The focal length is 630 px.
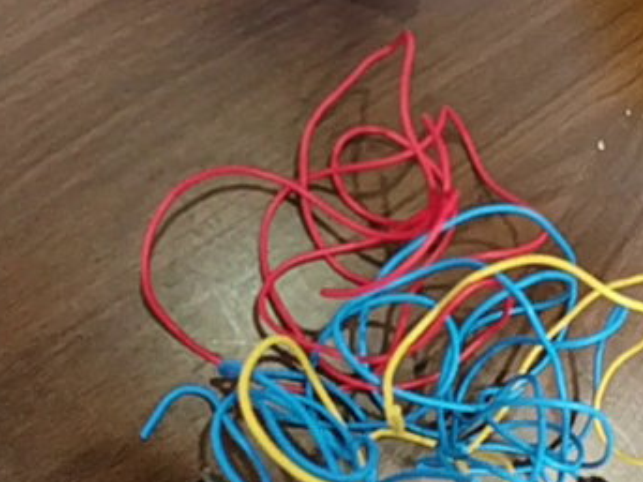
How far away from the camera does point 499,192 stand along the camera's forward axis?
190 millimetres

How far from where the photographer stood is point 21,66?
0.174m

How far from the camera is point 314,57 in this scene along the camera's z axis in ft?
0.636

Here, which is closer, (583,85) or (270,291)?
(270,291)

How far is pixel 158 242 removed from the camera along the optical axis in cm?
17.0

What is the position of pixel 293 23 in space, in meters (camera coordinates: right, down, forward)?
(-0.010, -0.070, 0.196)

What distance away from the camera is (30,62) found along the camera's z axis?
0.575ft

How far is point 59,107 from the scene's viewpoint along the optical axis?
0.174m

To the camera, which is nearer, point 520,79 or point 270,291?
point 270,291

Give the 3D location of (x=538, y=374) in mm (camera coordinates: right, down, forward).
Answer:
(64, 40, 178)

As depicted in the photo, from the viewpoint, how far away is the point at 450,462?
0.159m

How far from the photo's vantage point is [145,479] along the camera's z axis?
6.01 inches

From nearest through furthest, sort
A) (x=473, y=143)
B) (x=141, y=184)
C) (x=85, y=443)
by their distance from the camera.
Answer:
(x=85, y=443) < (x=141, y=184) < (x=473, y=143)

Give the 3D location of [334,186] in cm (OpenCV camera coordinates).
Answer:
(0.4, -1.6, 18.4)

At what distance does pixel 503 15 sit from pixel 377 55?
58 millimetres

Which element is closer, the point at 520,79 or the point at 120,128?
the point at 120,128

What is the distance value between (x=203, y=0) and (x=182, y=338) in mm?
106

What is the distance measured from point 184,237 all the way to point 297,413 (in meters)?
0.058

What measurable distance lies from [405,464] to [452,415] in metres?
0.019

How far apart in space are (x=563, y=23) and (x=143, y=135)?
0.159 metres

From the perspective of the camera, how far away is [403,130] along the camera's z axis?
19.3cm

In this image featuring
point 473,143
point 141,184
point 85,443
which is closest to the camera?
point 85,443

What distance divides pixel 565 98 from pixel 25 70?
0.595 feet
